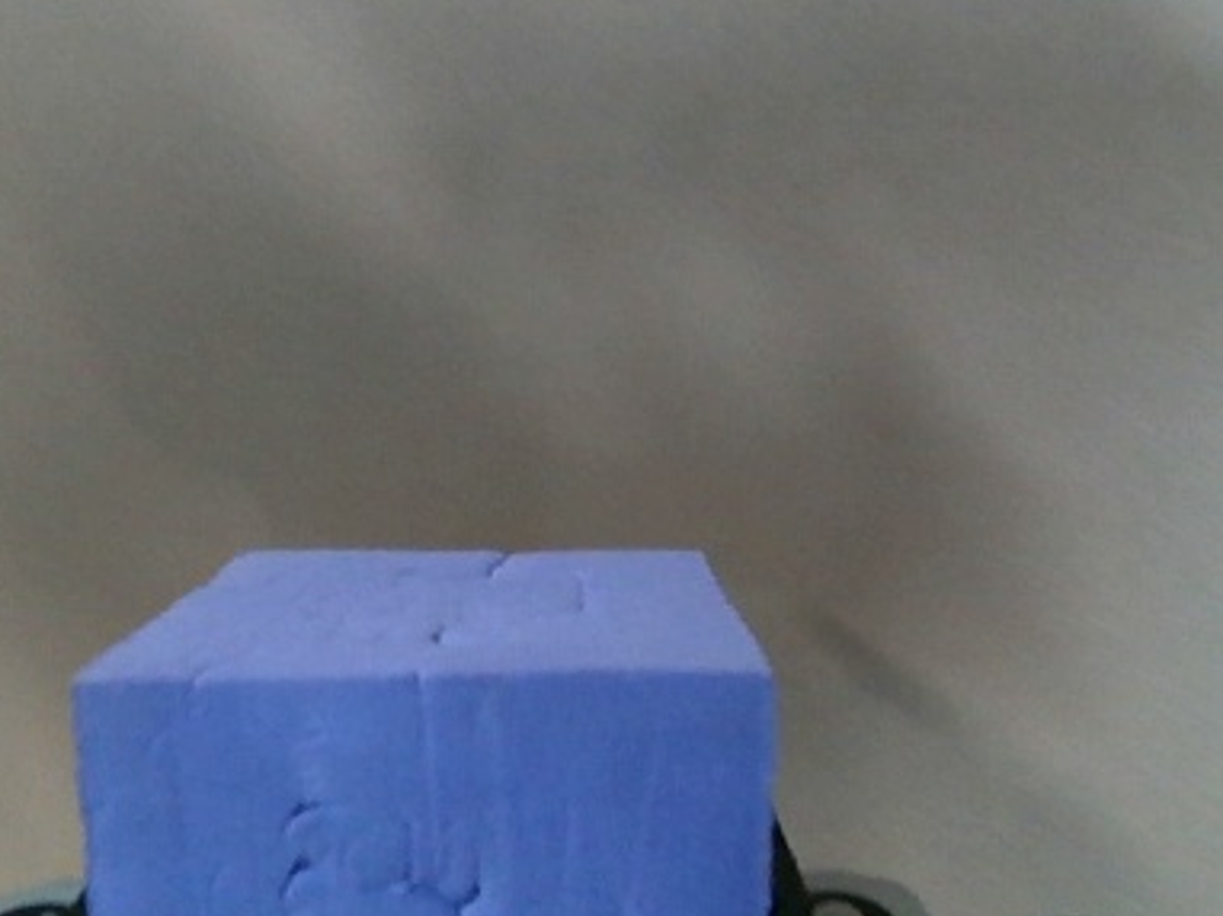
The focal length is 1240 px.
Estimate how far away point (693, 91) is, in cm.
18.9
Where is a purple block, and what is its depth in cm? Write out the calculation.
Position in the image: (430, 815)
Endpoints: (88, 827), (769, 827)
Span in the image = 769 - 88 = 681 px
Real span ≈ 5.7 cm
Depth = focal length * real span / span in the image = 1240 * 5.7 / 681 = 10.4 cm
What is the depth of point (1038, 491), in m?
0.17
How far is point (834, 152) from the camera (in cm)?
18.2
